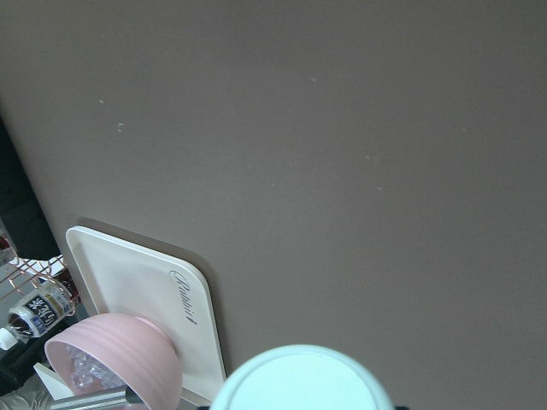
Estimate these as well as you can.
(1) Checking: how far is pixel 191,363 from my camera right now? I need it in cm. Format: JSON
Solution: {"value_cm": 56.0}
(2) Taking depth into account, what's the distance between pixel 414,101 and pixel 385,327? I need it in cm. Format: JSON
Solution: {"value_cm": 20.6}
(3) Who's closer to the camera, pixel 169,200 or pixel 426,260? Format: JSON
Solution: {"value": "pixel 426,260"}
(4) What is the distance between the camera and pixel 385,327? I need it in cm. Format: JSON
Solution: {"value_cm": 35.4}
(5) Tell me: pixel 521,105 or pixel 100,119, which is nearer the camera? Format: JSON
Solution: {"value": "pixel 521,105"}
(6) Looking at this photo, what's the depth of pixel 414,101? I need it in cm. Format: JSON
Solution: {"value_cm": 24.2}
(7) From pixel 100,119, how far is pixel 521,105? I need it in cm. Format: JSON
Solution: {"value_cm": 34.5}
